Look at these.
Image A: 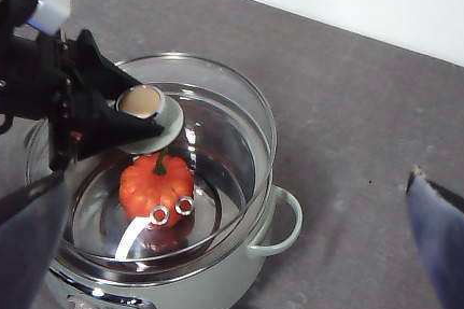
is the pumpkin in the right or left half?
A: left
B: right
A

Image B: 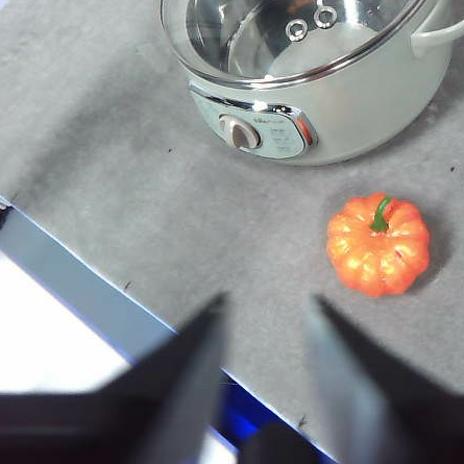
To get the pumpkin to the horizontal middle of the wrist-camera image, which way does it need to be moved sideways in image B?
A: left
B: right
A

